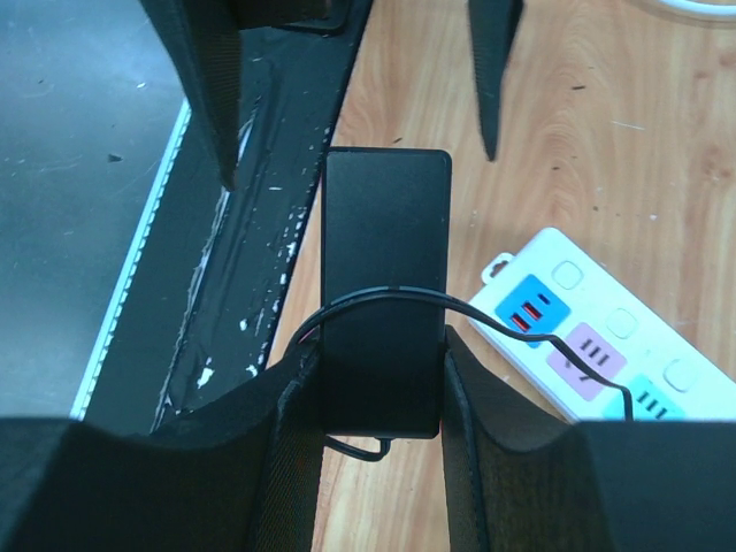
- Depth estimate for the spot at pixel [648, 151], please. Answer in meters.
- 0.332 m
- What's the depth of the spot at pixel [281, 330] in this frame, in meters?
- 0.353 m
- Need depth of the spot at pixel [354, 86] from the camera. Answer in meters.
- 0.391 m
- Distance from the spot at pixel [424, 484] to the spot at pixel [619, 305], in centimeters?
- 16.2 cm
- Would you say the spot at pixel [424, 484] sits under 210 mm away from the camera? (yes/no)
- no
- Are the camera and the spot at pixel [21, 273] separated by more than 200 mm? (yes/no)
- yes
